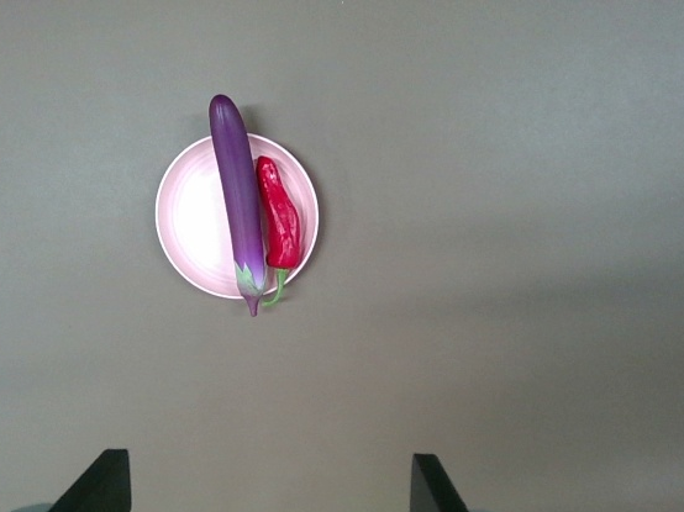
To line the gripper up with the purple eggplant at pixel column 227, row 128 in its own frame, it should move 7.0 cm to the left and 21.7 cm up.
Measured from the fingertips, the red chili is 42.2 cm away.
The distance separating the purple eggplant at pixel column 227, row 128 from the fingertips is 43.7 cm.
